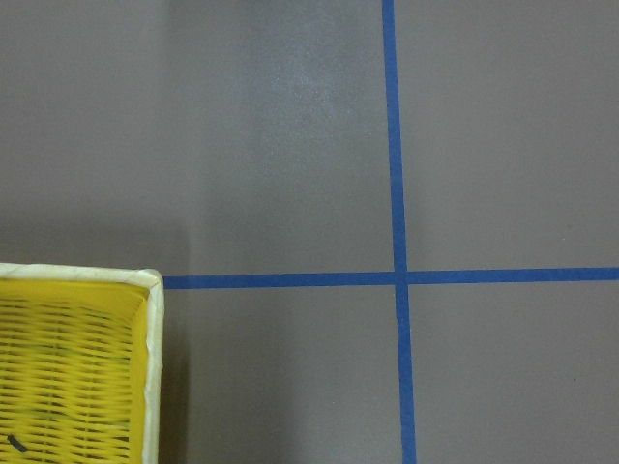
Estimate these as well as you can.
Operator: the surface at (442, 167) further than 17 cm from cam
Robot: Yes.
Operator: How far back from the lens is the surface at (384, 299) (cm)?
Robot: 33.1 cm.
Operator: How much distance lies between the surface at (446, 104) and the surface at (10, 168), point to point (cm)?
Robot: 33.9 cm.
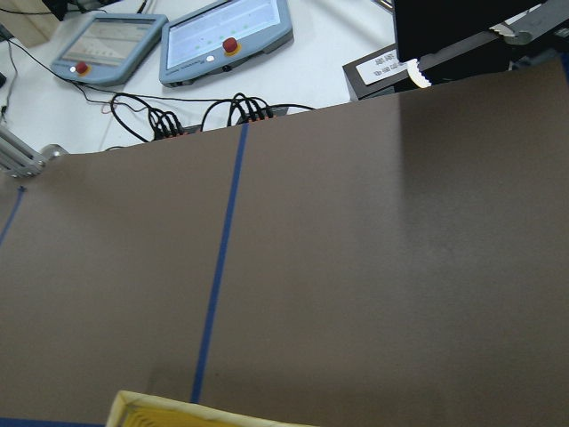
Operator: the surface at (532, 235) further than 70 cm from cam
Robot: No.
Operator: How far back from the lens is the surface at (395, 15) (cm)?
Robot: 45.1 cm.
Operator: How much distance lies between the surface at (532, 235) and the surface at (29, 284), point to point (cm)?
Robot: 65.5 cm.
